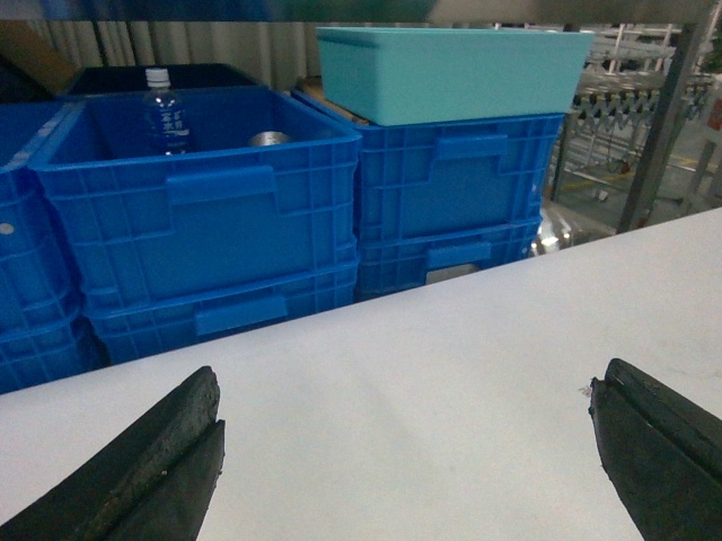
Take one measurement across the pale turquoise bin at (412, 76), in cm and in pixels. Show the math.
Real size ≈ 35.3 cm
Edges: (323, 75), (578, 79)
Size in the image = √((578 - 323)² + (79 - 75)²) = 255 px
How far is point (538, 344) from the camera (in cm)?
52.2
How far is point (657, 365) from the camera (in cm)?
49.2
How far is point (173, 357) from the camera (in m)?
0.495
